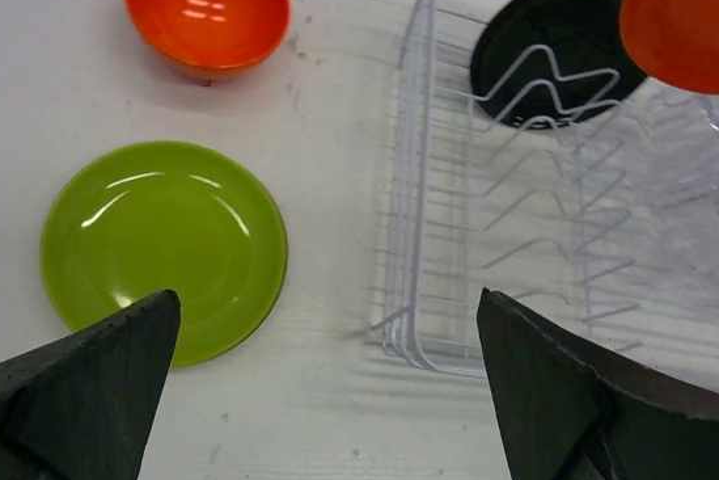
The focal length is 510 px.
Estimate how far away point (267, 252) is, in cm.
35.9
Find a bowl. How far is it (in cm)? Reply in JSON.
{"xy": [207, 3], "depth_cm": 38.2}
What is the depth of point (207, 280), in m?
0.348
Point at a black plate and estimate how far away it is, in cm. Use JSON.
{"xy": [569, 13], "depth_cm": 36.8}
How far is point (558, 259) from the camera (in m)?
0.441
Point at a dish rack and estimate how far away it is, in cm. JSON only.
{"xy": [559, 219], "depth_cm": 45.3}
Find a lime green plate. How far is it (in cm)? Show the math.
Location: (161, 214)
Edge pixels: (51, 209), (280, 287)
Size in pixels = sqrt((280 - 51)^2 + (287 - 209)^2) = 242 px
True size: about 15.3 cm
Distance from the camera = focal length * true size / size in pixels = 510 * 15.3 / 242 = 32.2 cm
